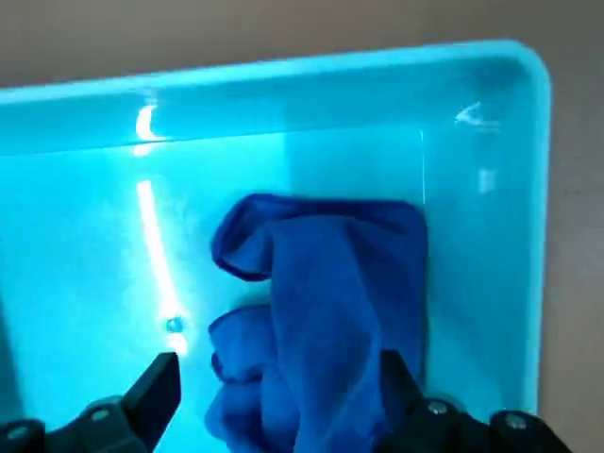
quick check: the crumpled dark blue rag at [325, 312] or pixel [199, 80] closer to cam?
It's pixel [199, 80].

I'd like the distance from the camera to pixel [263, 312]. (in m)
The camera is 0.199 m from pixel [263, 312].

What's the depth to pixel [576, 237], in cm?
I'd estimate 20.0 cm.

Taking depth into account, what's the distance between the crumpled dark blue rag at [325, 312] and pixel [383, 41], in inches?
Around 5.6 in.

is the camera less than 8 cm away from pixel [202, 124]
Nope

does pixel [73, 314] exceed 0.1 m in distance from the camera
Yep

